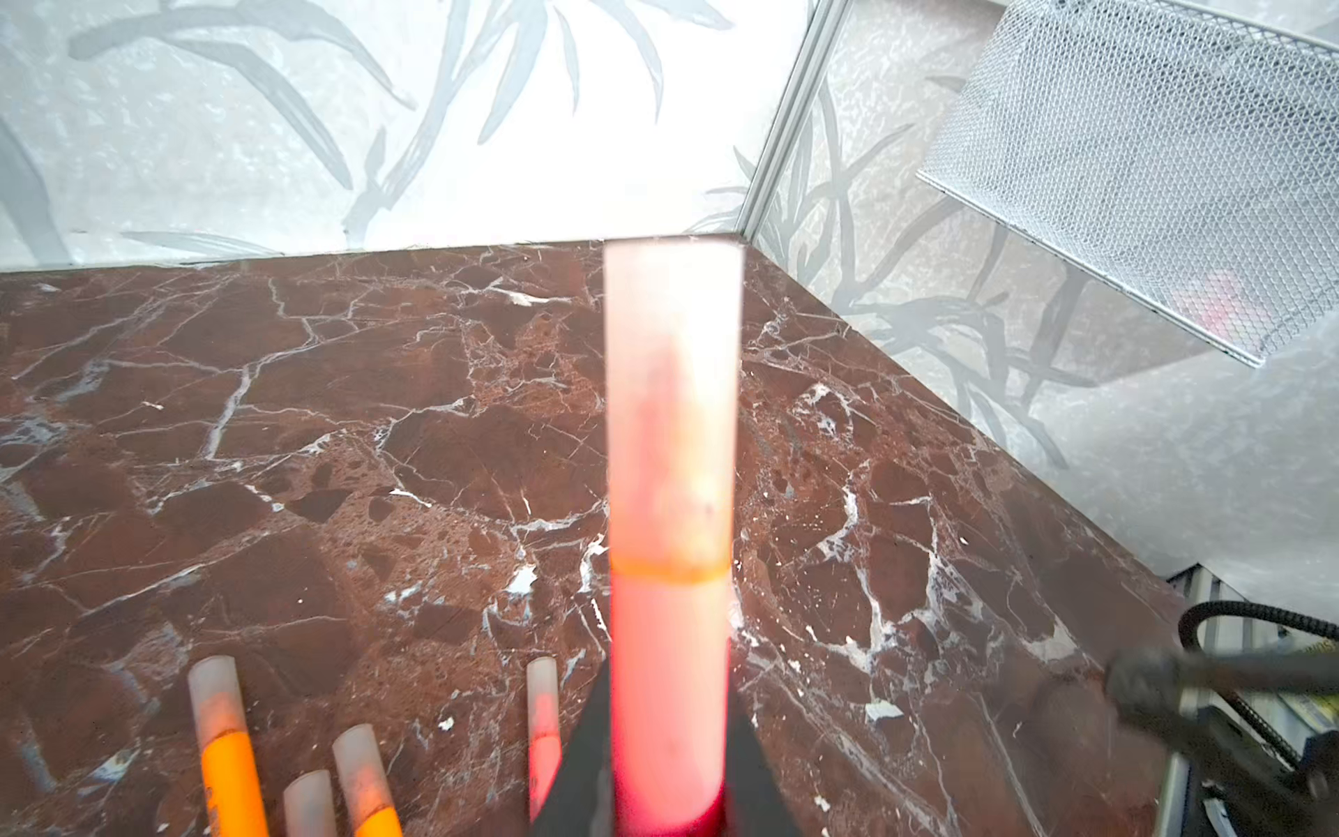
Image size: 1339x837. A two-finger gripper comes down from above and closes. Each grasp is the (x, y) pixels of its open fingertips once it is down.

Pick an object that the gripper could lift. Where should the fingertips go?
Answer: [[504, 720], [579, 712]]

